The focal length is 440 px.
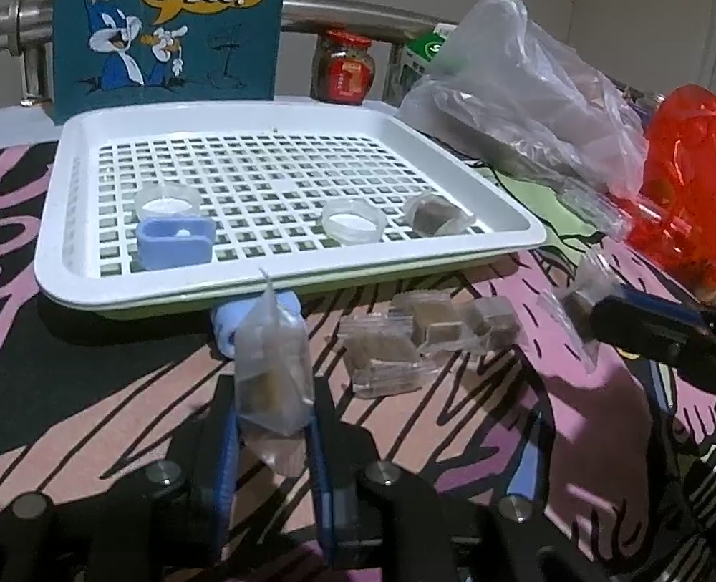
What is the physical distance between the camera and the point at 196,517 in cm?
6.9

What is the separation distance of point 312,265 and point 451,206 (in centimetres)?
13.8

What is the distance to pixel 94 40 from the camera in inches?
13.53

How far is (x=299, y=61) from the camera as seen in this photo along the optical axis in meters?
1.538

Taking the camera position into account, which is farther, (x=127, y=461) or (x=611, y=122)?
(x=611, y=122)

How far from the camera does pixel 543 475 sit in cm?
17.9

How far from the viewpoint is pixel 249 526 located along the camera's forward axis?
135mm

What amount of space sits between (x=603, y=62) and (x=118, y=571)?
9.065 feet

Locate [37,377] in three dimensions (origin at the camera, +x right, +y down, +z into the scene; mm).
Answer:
(-136, 40, 151)

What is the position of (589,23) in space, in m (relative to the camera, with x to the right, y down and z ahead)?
(1.449, -1.502, 1.972)

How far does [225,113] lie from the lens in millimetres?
366

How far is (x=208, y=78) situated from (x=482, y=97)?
12.66 inches

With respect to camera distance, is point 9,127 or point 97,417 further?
point 9,127

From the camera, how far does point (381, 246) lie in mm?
222

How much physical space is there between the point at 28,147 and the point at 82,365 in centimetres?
26.1

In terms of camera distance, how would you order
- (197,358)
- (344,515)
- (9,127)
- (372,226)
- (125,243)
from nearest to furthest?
(344,515)
(197,358)
(125,243)
(372,226)
(9,127)

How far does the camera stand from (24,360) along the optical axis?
15.4 centimetres

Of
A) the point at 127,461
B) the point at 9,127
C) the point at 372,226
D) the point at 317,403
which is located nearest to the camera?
the point at 317,403

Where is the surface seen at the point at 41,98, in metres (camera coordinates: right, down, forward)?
(-0.385, -0.244, 0.404)

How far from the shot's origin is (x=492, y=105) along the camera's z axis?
1.551 ft

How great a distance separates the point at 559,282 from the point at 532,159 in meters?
0.202

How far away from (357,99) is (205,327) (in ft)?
1.583
